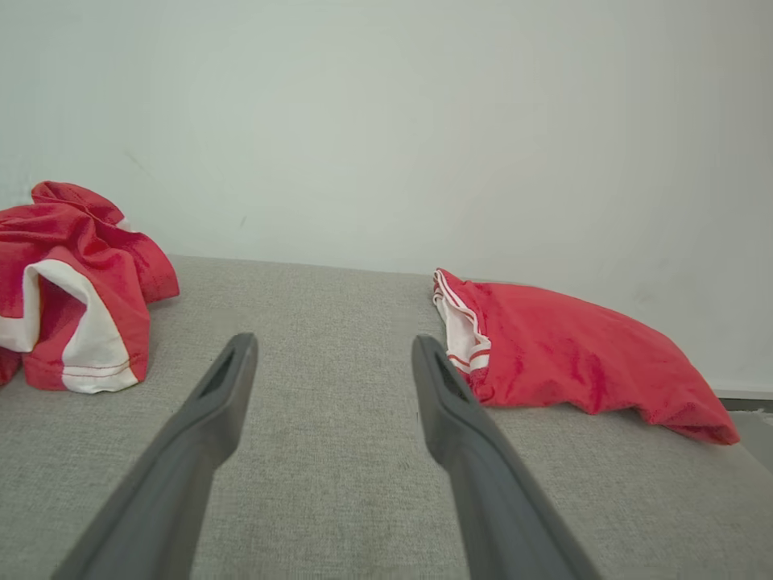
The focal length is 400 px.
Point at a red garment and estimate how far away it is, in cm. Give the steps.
Location: (546, 351)
Opposite edges: (447, 334), (707, 384)
Span in pixels = √((707 − 447)² + (384 − 334)²) = 265 px
Physical span ≈ 19.4 cm
Depth = focal length × physical span ÷ span in pixels = 400 × 19.4 ÷ 265 = 29.3 cm
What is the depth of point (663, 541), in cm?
20.3
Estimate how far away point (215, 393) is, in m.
0.084
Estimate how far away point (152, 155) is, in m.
0.581
